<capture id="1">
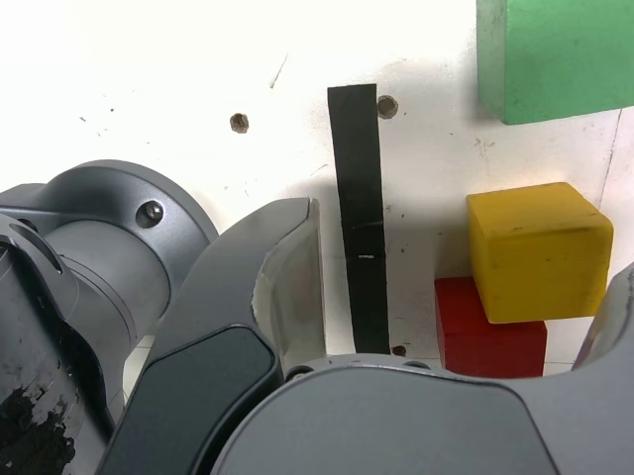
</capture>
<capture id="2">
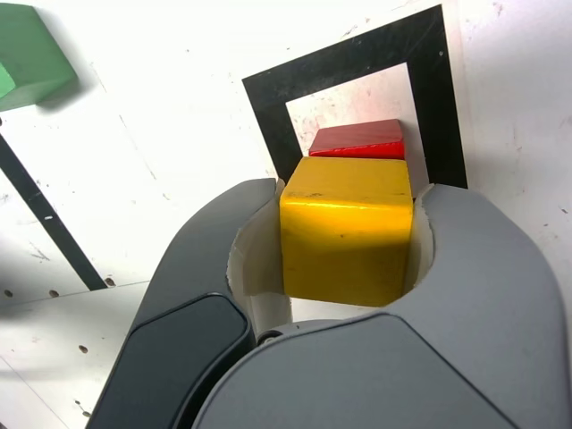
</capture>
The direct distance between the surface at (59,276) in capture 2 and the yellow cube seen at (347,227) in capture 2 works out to 0.27 m.
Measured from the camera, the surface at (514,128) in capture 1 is 0.15 m away.
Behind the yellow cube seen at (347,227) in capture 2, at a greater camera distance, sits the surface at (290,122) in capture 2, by 0.08 m.
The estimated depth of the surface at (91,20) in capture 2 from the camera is 0.18 m.
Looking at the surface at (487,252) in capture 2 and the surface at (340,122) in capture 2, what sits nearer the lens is the surface at (487,252) in capture 2.
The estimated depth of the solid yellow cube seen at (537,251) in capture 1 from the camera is 0.14 m.
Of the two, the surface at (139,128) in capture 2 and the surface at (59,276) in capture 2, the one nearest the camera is the surface at (139,128) in capture 2.
